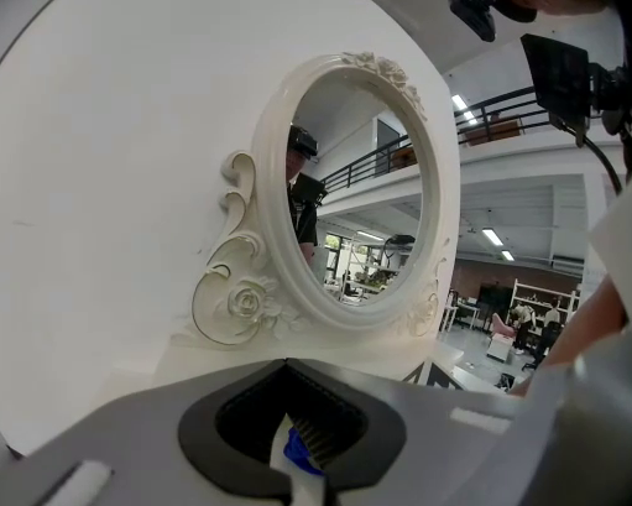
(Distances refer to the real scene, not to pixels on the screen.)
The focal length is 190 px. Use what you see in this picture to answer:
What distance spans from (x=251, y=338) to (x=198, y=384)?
0.245 metres

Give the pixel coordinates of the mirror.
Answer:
(264,203)

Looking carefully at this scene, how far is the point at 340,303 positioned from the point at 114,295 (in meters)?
0.416

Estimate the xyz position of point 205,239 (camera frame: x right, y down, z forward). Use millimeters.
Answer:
(-181, -25, 277)

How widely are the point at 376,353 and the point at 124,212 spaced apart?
0.579 meters

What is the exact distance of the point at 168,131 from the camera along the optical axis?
0.229m

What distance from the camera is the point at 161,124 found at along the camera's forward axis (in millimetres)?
220

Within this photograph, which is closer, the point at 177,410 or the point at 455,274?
the point at 177,410

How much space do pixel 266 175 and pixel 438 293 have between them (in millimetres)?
596

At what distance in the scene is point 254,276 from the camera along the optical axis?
28.2cm

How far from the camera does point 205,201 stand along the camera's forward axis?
27.3 centimetres

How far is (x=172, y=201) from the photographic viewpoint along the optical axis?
0.246 metres

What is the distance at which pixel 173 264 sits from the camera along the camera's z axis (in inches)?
9.91

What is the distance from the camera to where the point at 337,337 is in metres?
0.374

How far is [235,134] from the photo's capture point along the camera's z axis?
28.6 centimetres

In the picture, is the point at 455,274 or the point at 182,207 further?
the point at 455,274

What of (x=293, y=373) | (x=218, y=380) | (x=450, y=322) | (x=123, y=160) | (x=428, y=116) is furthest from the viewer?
(x=450, y=322)

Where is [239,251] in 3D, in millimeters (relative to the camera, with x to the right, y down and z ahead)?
(-116, -3, 269)
